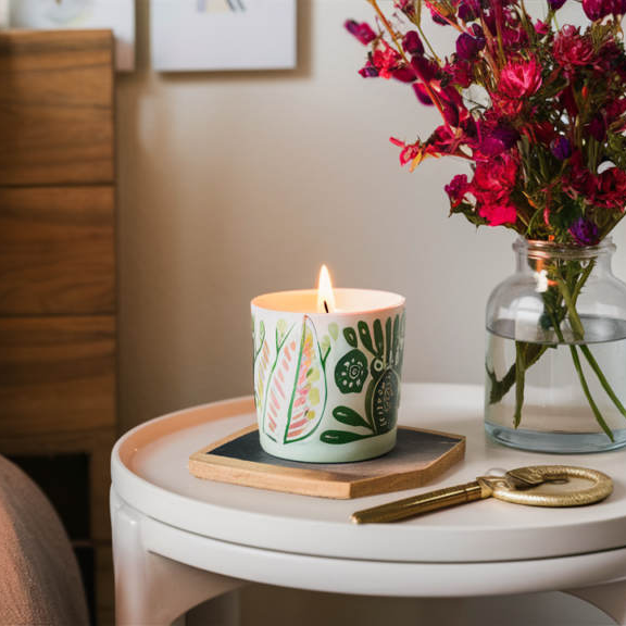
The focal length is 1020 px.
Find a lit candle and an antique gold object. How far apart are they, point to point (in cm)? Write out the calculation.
Lit candle: pixel (327, 372), depth ≈ 52.1 cm
Antique gold object: pixel (505, 490), depth ≈ 50.6 cm
Gap across the image ≈ 10.5 cm
Depth gap = 52.1 - 50.6 = 1.5 cm
Straight-line distance = √(gap across the image² + depth gap²) = √(10.5² + 1.5²) = 10.6 cm
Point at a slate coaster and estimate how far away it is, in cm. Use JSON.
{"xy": [329, 478], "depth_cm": 50.6}
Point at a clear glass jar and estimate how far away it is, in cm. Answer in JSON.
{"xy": [561, 352], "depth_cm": 57.8}
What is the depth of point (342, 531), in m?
0.464
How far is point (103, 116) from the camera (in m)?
0.770
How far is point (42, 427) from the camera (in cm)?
79.9
